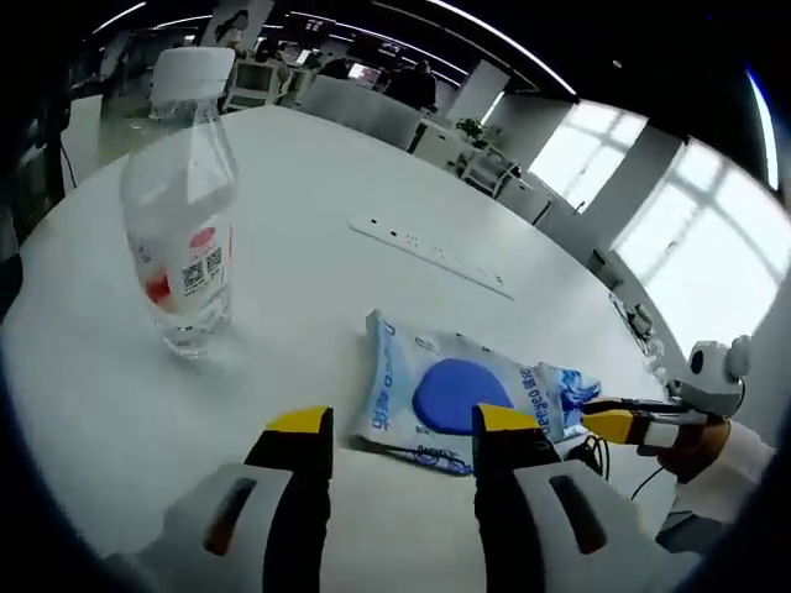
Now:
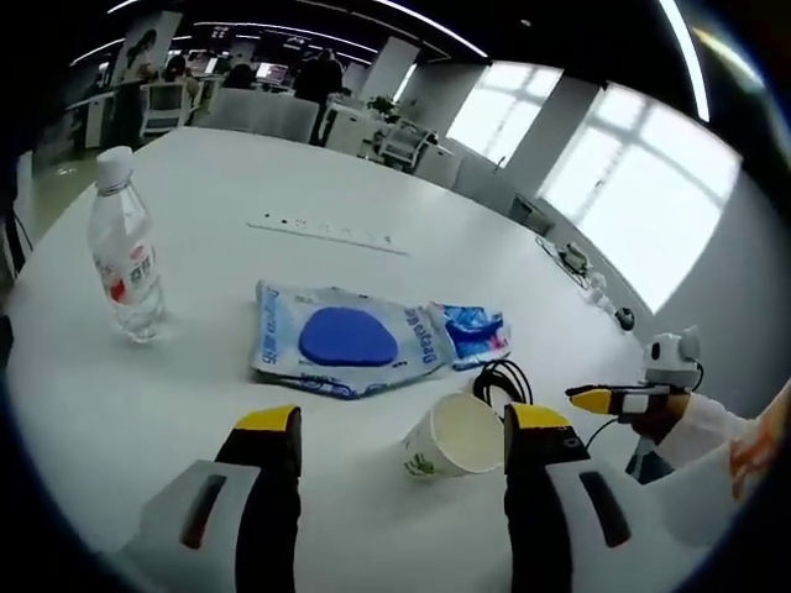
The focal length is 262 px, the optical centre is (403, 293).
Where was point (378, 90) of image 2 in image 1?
[468, 112]
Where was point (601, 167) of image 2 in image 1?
[675, 227]
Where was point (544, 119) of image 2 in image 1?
[626, 168]
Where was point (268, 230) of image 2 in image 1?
[376, 241]
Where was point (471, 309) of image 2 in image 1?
[571, 373]
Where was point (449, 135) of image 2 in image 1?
[531, 170]
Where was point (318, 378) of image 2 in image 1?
[435, 452]
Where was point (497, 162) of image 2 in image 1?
[576, 206]
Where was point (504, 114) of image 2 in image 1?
[588, 157]
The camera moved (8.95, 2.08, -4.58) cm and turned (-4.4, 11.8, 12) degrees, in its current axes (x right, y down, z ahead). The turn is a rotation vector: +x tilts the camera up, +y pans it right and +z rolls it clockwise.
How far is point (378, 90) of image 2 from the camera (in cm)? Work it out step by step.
Same point in image 1: (468, 112)
Lens distortion: too large to triangulate
Estimated depth ≈ 416.2 cm
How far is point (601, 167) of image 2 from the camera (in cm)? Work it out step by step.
Same point in image 1: (675, 227)
Lens distortion: too large to triangulate
Estimated depth ≈ 176.8 cm
